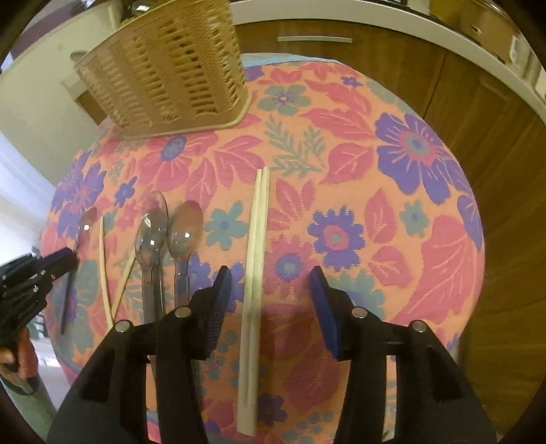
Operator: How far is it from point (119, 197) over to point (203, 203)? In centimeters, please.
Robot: 11.3 cm
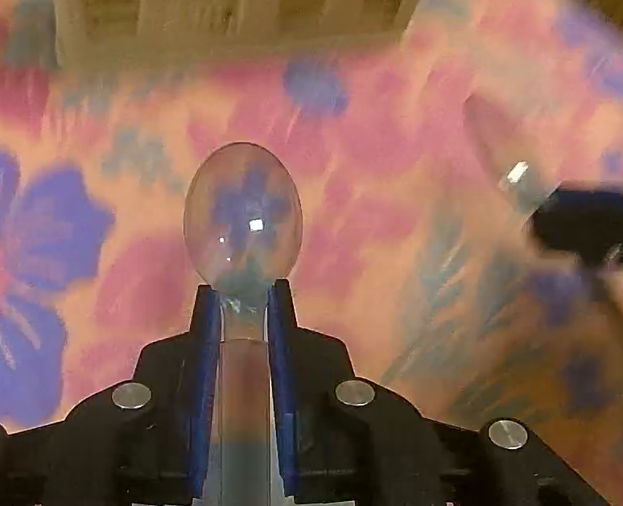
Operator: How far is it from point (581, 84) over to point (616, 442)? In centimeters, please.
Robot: 22.2 cm
